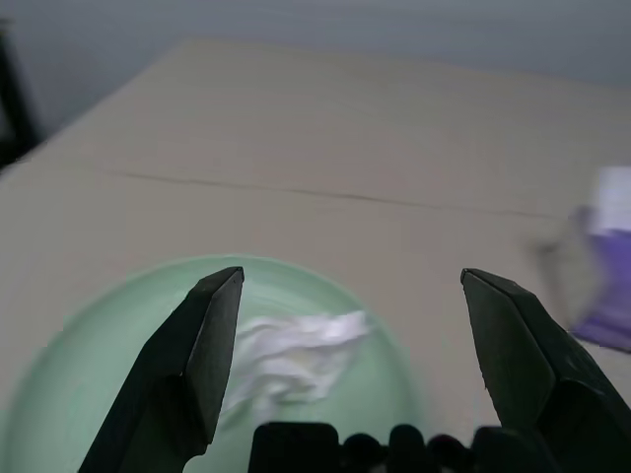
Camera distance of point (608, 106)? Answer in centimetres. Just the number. 68.4
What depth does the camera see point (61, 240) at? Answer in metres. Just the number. 0.302
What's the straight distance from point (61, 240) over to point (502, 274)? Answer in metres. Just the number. 0.355
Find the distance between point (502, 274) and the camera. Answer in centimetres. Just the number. 31.5
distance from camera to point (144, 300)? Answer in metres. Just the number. 0.229
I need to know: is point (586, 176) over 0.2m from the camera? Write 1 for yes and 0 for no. 1
